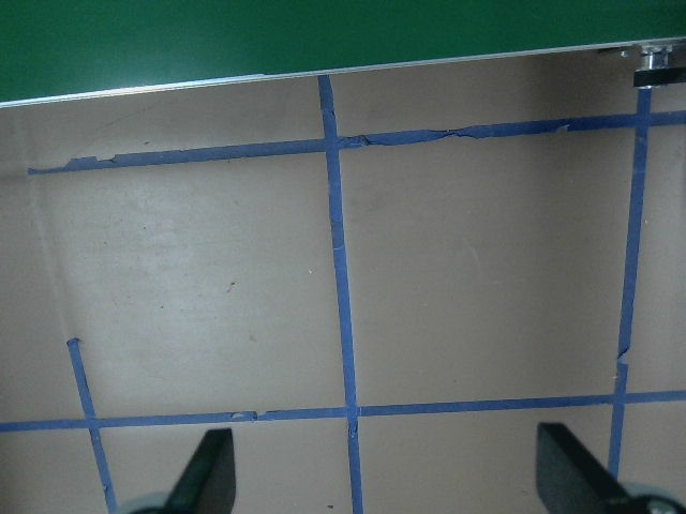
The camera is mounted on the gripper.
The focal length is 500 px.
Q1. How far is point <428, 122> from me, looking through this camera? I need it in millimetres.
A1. 387 millimetres

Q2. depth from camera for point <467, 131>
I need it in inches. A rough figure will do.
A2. 15 inches

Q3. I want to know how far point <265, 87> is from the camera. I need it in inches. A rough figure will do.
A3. 15 inches

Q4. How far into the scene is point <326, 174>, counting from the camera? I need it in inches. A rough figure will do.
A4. 16 inches

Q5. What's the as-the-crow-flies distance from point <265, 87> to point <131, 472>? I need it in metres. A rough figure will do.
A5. 0.39 metres

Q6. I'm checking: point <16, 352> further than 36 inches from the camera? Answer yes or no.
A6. no

